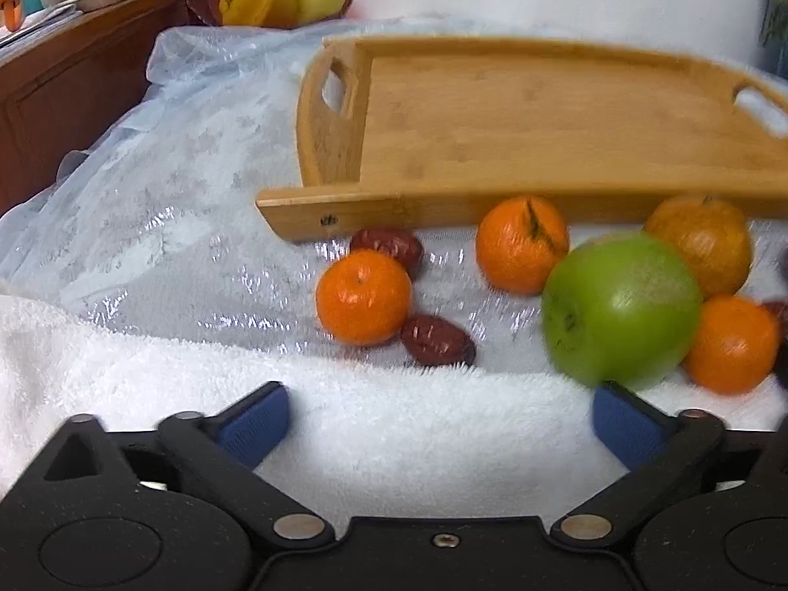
Compared with the spot now at the image centre, does the green apple slip out of the picture later or earlier when the camera turns right?
a) earlier
b) later

b

Would a robot that believes the green apple is further left than the big orange at 366,292 in this view be mistaken?
a) yes
b) no

a

